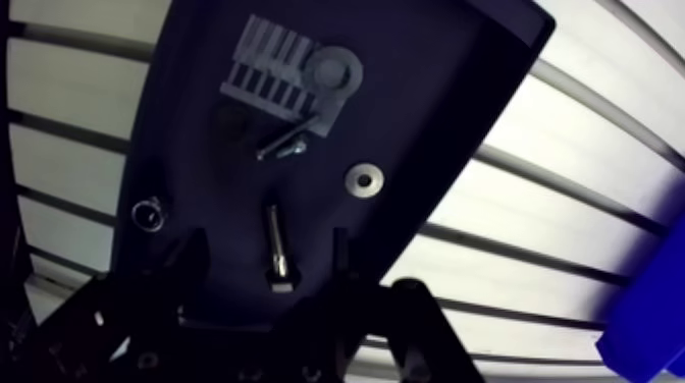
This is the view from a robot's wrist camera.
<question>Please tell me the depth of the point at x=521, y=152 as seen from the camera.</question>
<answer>About 18.0 centimetres</answer>
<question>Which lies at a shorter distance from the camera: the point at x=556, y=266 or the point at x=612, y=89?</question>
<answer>The point at x=612, y=89</answer>
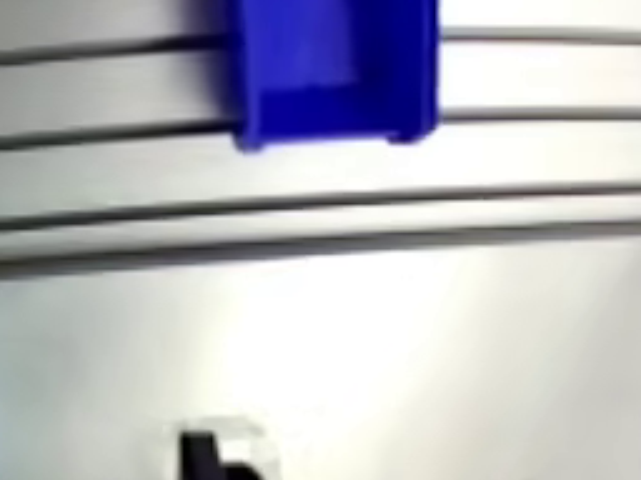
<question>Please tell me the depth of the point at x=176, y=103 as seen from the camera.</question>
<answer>About 54.4 centimetres</answer>
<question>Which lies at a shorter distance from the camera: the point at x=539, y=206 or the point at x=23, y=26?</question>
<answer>The point at x=23, y=26</answer>
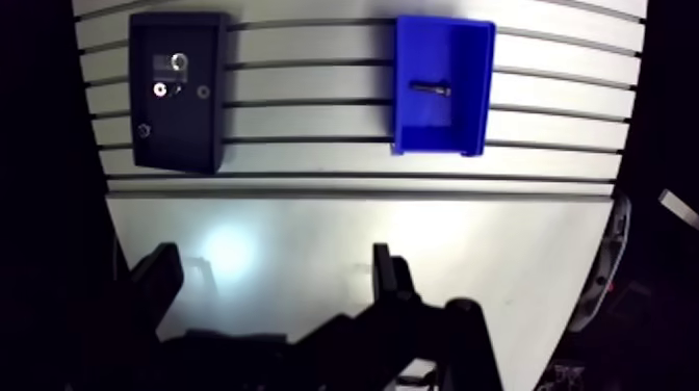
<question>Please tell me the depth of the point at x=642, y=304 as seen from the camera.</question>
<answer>About 194.1 centimetres</answer>
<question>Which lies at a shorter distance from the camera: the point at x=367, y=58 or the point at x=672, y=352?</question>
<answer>The point at x=367, y=58</answer>
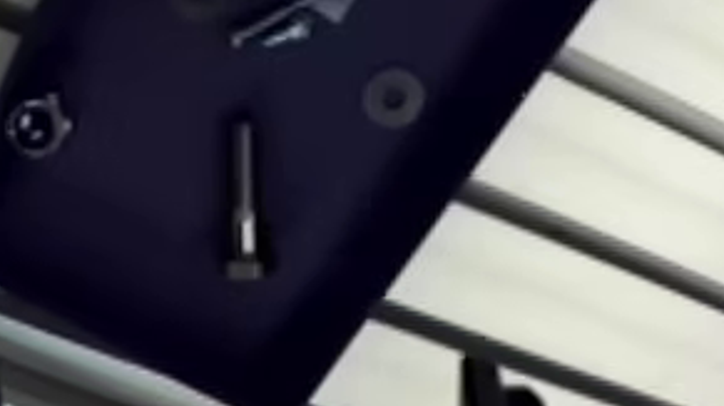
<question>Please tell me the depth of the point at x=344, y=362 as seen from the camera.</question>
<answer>About 32.3 centimetres</answer>
